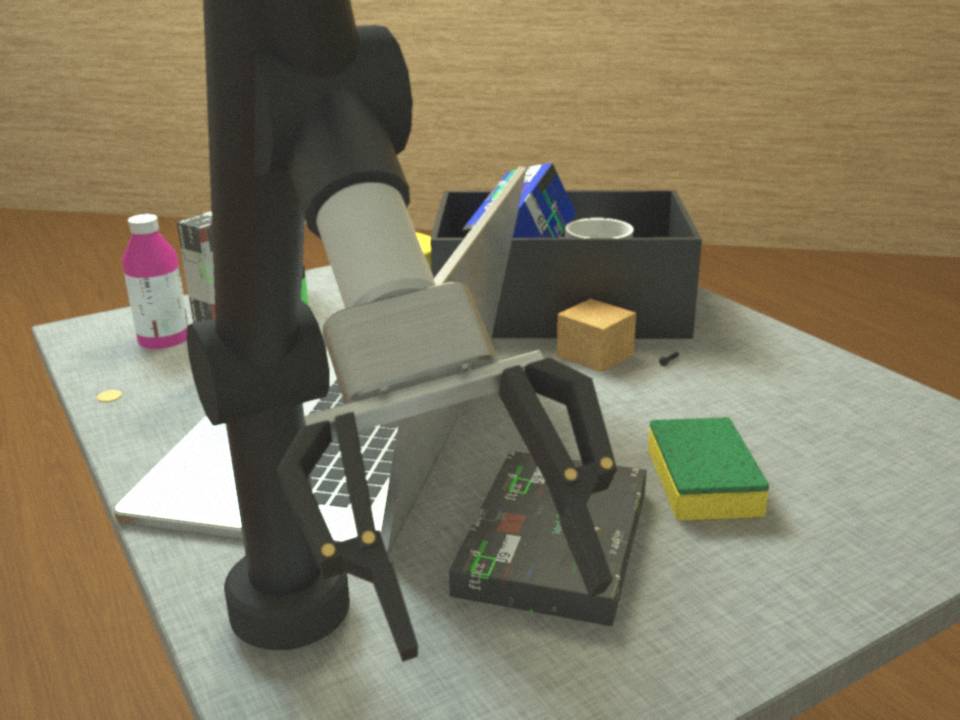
> How far does the sponge at pixel <707, 469> lie from the point of view of this shot, in inches?
Approximately 30.7 in.
> How far does the box at pixel <535, 547> lie from the point of view of this shot, in inches?
Approximately 27.5 in.
> How far does the bottle at pixel <154, 286> lie from the point of view of this shot, in inches?
Approximately 41.5 in.
> How far does the point at <501, 478> lie from the point of view of this shot, in inches?
Approximately 30.9 in.
> How far does the point at <718, 127> lie from the point of view of this shot, in inches?
Approximately 136.9 in.
> How far does the point at <777, 212> lie from the point of view of this shot, in inches?
Approximately 140.3 in.
> From this vantage point, how far off is the point at <815, 464>, in inches?
Approximately 33.2 in.
